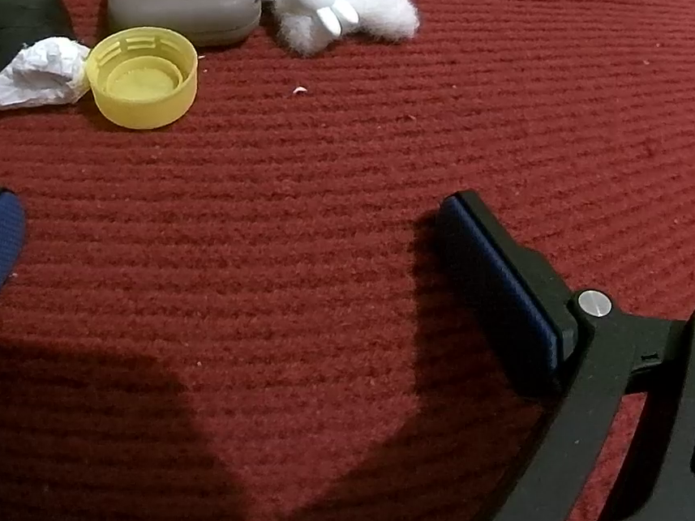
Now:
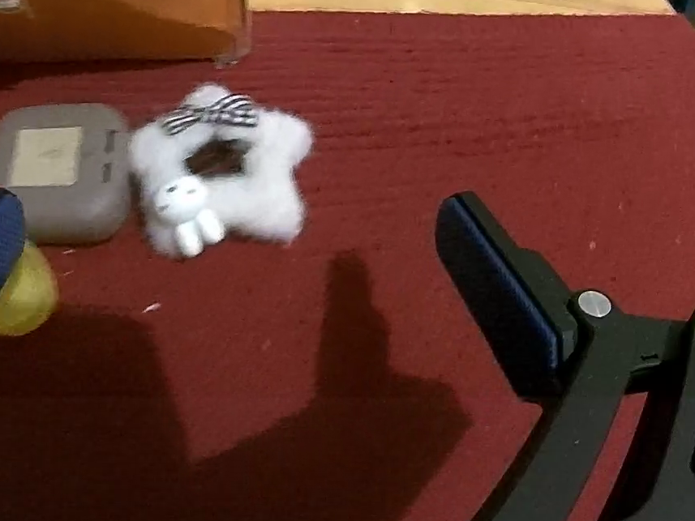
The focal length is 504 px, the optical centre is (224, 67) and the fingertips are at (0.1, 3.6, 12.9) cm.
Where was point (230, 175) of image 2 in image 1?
out of view
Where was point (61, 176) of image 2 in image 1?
out of view
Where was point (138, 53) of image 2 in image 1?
out of view
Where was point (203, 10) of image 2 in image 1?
out of view
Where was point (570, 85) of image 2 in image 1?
out of view
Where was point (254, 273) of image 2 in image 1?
[381, 65]
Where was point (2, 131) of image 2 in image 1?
out of view
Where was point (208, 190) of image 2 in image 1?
out of view
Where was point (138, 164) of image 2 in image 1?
out of view
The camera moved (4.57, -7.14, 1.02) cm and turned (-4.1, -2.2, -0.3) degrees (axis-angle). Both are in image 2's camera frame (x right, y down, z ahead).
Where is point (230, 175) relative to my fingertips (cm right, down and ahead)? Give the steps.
Match in image 1: out of view, so can't triangulate
Depth by eye ≈ 15.3 cm
Right of the camera = (x − centre x) × depth / focal length = (230 − 224) × 15.3 / 504 = 0.2 cm
Down from the camera = (y − centre y) × depth / focal length = (175 − 67) × 15.3 / 504 = 3.3 cm
Offset = (right, down, depth) − fingertips = (0.2, 3.3, 15.3) − (0.1, 3.6, 12.9) = (0.1, -0.3, 2.4) cm
Between the fingers? no
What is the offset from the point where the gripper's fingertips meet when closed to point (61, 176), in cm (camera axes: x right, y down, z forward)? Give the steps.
Match in image 1: out of view, so can't triangulate
Depth by eye ≈ 14.6 cm
Right of the camera ≈ -5.0 cm
Down from the camera ≈ 3.3 cm
Offset = (right, down, depth) − fingertips = (-5.0, 3.3, 14.6) − (0.1, 3.6, 12.9) = (-5.1, -0.3, 1.7) cm
Between the fingers? no
